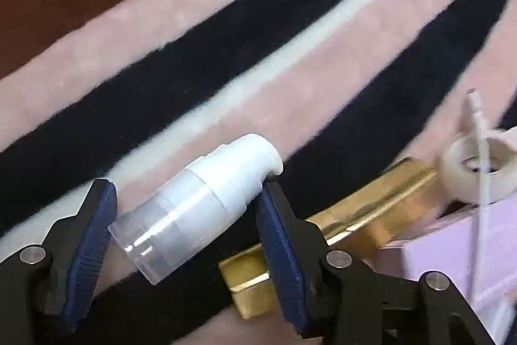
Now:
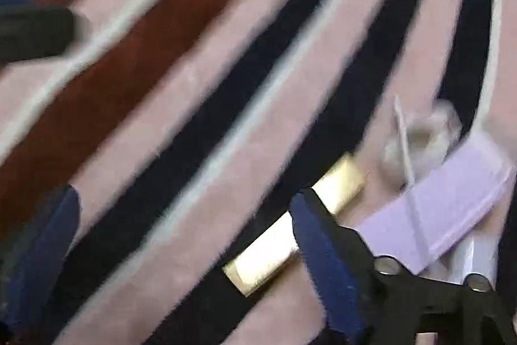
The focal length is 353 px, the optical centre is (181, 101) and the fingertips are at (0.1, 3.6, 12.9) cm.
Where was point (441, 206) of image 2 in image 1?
[501, 249]
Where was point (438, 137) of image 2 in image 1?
[514, 160]
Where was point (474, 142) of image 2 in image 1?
out of view
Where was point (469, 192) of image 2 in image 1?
out of view
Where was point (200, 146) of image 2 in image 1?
[225, 56]
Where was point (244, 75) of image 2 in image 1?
out of view
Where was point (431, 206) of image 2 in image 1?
[492, 245]
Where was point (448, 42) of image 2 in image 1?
out of view
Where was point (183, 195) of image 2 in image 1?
[183, 121]
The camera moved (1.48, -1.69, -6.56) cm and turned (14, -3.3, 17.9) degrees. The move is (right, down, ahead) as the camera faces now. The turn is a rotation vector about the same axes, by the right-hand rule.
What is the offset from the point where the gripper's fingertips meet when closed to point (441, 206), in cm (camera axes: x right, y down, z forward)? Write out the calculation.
In image 1: (501, 249)
Lens distortion: too large to triangulate
Depth ≈ 12.8 cm
Right of the camera ≈ 12.4 cm
Down from the camera ≈ 5.0 cm
Offset = (right, down, depth) - fingertips = (12.4, 5.0, 12.8) - (0.1, 3.6, 12.9) = (12.3, 1.4, -0.1) cm
Would closing now pinch that exact spot? no
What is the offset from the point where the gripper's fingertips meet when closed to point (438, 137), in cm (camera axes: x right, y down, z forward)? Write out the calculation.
In image 1: (514, 160)
Lens distortion: too large to triangulate
Depth ≈ 14.6 cm
Right of the camera ≈ 13.3 cm
Down from the camera ≈ 1.9 cm
Offset = (right, down, depth) - fingertips = (13.3, 1.9, 14.6) - (0.1, 3.6, 12.9) = (13.2, -1.7, 1.7) cm
Would closing now pinch that exact spot? no
